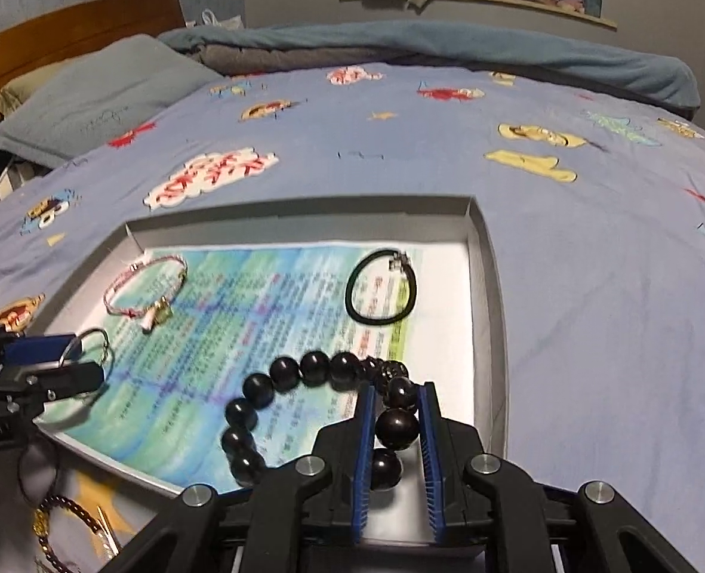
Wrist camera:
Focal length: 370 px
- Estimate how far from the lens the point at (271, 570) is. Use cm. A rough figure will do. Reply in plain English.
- The depth of the point at (271, 570) is 4 cm.
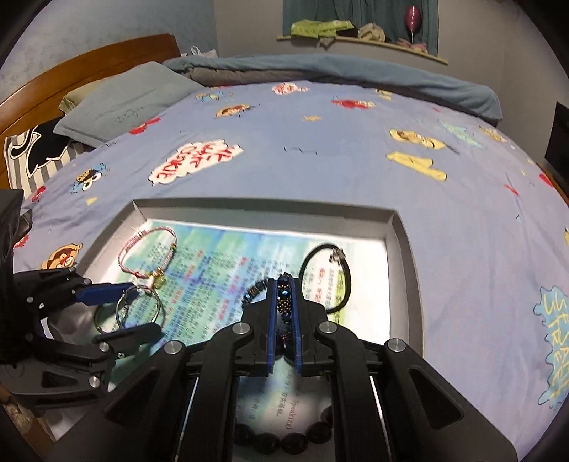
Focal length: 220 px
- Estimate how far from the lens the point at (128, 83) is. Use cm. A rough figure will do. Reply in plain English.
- The depth of the point at (128, 83) is 63 cm.
